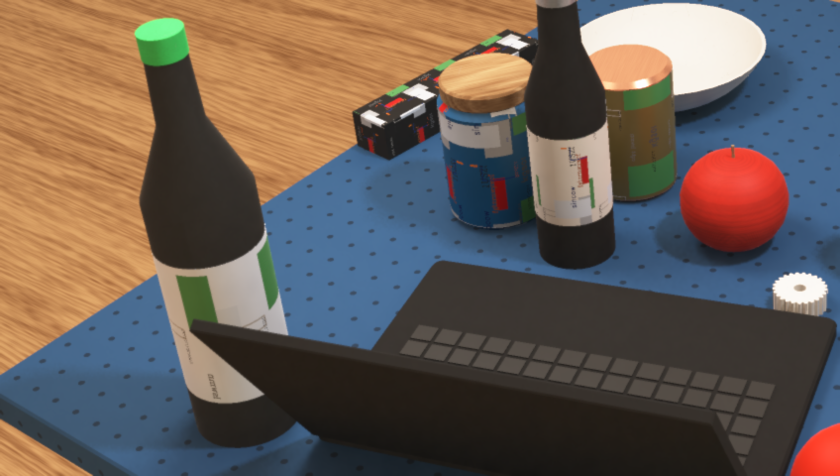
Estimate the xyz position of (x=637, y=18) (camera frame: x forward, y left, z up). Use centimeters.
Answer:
(149.7, -20.4, 20.6)

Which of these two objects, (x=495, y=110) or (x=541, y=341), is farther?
(x=495, y=110)

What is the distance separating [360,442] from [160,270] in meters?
0.177

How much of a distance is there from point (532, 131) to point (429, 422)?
297 mm

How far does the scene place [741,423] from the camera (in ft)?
3.395

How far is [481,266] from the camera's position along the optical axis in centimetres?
122.5

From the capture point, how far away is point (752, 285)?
118.1 cm

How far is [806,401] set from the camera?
104.8cm

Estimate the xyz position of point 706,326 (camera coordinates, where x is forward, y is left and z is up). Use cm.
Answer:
(112.7, -20.3, -6.3)

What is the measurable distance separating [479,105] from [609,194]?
120mm

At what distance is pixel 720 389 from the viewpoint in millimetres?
1066

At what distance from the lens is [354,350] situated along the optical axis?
0.885m

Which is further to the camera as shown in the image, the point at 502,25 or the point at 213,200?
the point at 502,25

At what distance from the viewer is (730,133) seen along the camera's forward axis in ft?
4.487

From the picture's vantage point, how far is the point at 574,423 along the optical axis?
2.860 feet

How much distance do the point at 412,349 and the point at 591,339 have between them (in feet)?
0.422

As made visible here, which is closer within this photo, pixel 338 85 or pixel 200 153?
pixel 200 153
